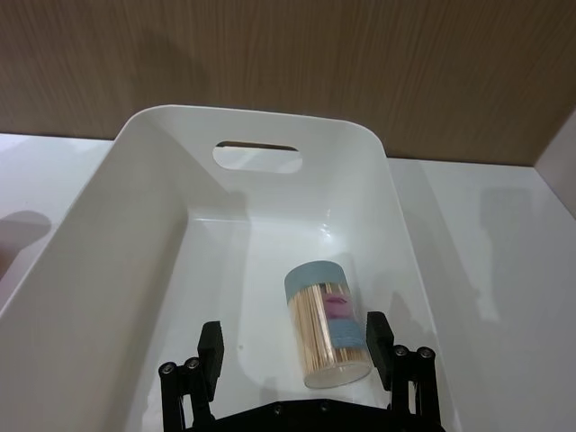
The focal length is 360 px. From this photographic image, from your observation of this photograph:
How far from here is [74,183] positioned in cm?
39.0

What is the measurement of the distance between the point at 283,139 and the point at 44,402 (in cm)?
23.8

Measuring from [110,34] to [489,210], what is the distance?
0.460m

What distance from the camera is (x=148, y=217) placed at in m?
0.297

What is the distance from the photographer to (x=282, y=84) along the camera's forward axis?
399mm

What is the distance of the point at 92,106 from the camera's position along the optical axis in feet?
1.365

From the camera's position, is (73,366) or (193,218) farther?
(193,218)

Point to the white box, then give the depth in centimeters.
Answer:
(163, 226), 32.4 centimeters

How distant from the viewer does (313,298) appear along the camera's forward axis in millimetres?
256

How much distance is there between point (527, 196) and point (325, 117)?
0.273 metres

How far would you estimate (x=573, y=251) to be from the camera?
38.2 cm

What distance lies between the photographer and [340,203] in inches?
13.38

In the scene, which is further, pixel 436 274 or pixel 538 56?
pixel 538 56

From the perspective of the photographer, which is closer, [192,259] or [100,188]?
[100,188]

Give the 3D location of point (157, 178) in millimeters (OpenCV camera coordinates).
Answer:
(-112, -33, 307)

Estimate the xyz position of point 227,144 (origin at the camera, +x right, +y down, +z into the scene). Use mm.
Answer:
(-76, -93, 459)

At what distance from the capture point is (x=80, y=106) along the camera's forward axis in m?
0.416

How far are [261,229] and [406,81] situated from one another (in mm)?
234
